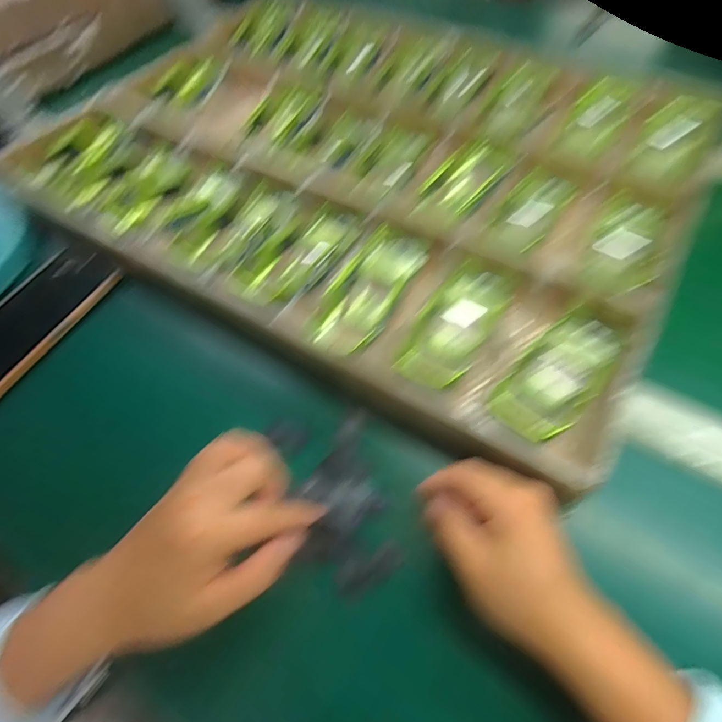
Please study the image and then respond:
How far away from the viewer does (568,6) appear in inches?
44.19

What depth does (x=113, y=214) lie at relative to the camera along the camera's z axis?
43.2cm

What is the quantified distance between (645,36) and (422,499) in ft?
2.73

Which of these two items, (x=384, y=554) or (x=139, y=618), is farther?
(x=384, y=554)

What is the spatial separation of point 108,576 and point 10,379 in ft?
0.79

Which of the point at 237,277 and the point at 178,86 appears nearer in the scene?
the point at 237,277

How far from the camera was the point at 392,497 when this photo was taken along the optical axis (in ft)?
1.00

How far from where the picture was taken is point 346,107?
0.50 m

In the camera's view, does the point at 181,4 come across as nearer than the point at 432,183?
No

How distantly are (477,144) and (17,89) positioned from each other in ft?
2.00

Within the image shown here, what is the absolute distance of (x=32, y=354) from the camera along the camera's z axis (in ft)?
1.32

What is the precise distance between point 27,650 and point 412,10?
3.720ft

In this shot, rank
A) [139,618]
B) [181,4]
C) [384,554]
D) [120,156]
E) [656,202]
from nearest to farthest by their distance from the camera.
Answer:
[139,618] → [384,554] → [656,202] → [120,156] → [181,4]

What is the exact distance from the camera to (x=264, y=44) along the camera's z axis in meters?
0.60

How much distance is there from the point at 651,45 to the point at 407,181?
587mm

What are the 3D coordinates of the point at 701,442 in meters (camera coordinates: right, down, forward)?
(0.245, 0.058, 0.281)

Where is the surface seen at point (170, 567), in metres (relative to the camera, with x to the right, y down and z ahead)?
(-0.089, 0.098, 0.223)

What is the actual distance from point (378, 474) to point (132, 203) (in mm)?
362

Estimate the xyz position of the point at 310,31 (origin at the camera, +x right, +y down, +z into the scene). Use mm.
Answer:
(-68, -468, 583)

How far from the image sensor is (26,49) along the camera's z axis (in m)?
0.59

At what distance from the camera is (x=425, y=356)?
0.33m

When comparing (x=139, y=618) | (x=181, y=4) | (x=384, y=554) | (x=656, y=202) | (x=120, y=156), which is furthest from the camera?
(x=181, y=4)

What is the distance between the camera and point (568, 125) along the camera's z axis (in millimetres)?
450
